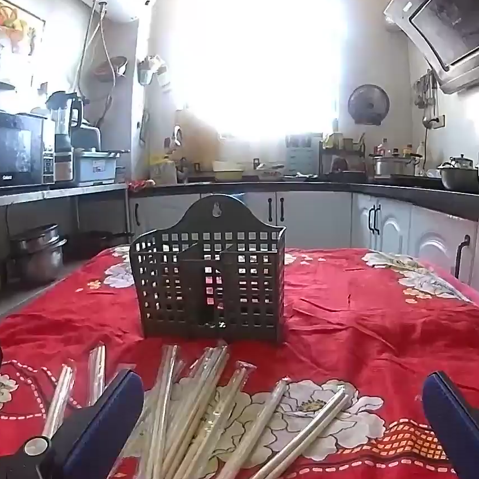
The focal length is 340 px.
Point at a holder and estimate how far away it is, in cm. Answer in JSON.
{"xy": [211, 281], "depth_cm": 39.1}
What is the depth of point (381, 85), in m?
2.11
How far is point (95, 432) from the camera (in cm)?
7.3
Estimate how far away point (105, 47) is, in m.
1.54
